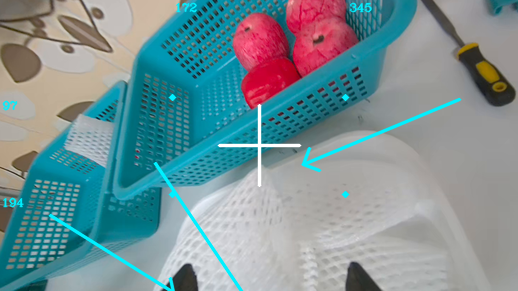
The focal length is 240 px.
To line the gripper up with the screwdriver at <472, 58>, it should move 18.2 centimeters right and 5.7 centimeters up.
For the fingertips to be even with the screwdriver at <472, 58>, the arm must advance 15.9 centimeters.
